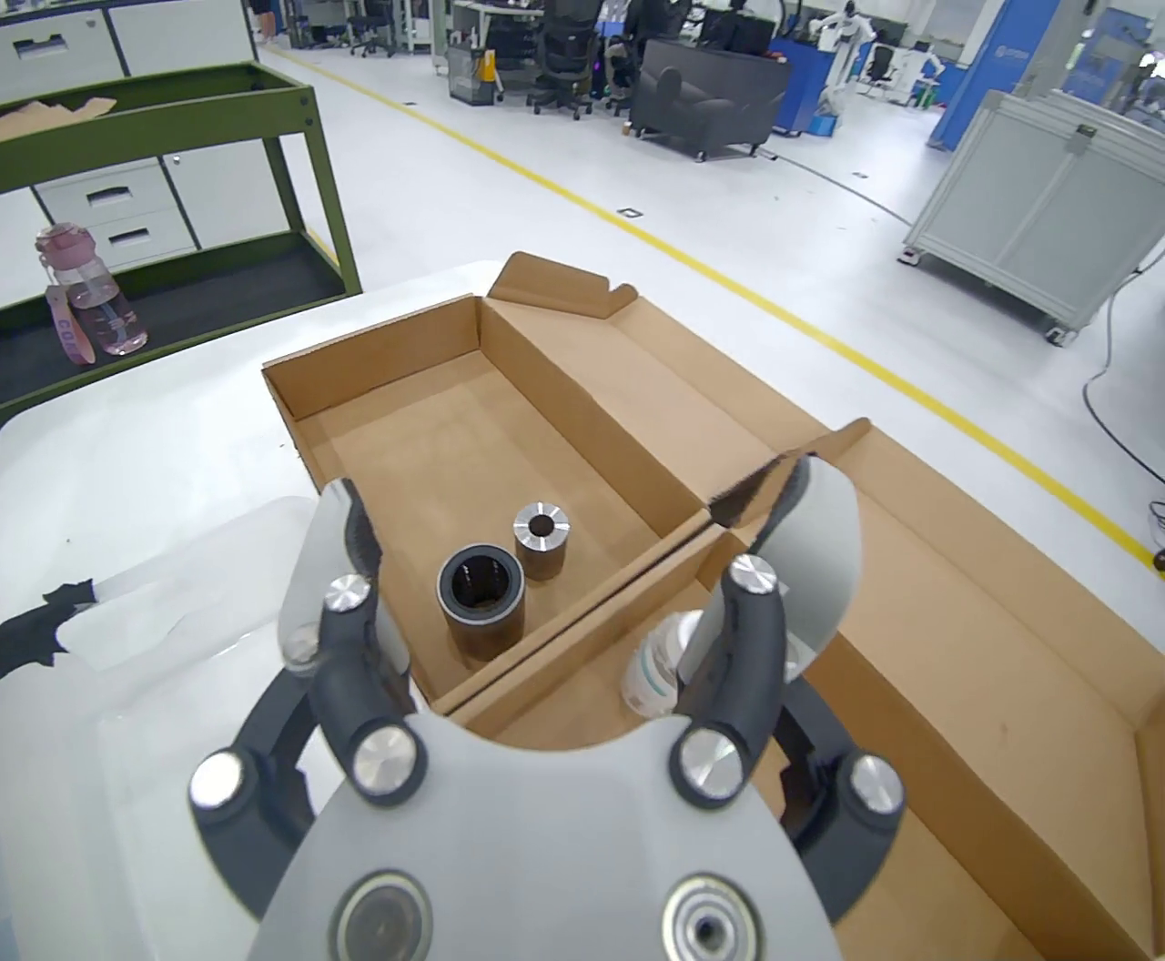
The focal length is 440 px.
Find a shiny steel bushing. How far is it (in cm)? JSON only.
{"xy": [542, 557], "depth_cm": 29.9}
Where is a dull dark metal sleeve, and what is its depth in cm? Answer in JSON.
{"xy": [481, 632], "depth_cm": 25.3}
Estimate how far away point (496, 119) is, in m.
3.528
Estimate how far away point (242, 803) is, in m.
0.065
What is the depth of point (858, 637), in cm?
25.1
